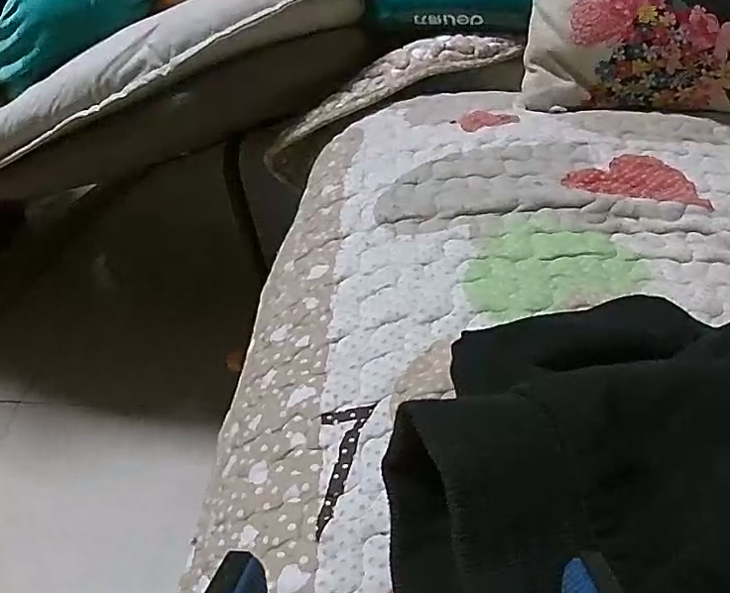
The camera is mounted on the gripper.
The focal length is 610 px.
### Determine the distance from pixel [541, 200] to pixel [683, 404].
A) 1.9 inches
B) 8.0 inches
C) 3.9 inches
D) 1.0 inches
B

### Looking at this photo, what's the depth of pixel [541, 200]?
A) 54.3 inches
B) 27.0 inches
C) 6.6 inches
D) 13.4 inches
D

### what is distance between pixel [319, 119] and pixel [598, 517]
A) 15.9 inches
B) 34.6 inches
A

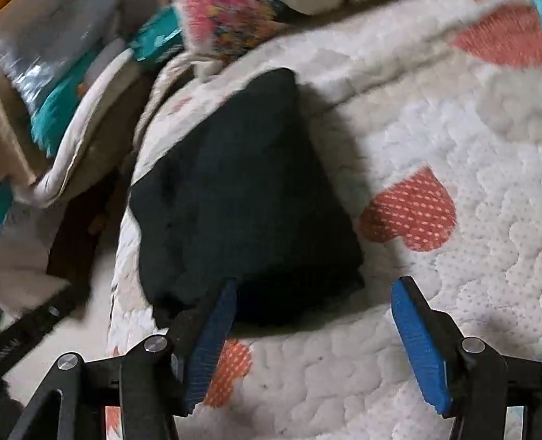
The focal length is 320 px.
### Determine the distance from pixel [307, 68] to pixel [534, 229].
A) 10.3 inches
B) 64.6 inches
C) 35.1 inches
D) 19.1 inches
A

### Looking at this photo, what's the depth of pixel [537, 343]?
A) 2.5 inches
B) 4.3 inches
B

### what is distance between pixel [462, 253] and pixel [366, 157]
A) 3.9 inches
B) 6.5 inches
A

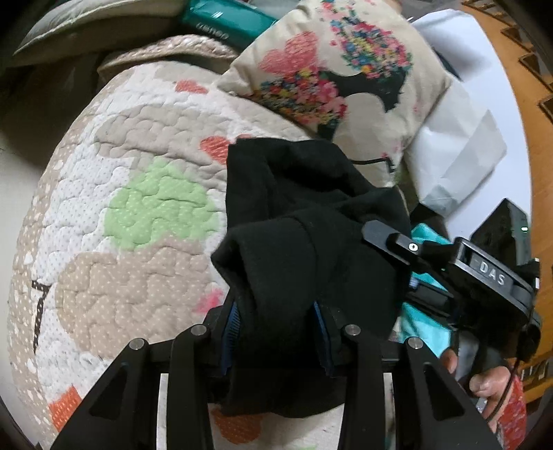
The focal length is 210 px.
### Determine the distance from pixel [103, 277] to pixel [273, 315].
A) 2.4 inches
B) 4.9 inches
B

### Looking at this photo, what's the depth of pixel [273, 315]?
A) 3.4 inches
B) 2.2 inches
A

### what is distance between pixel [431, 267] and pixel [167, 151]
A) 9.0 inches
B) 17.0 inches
A

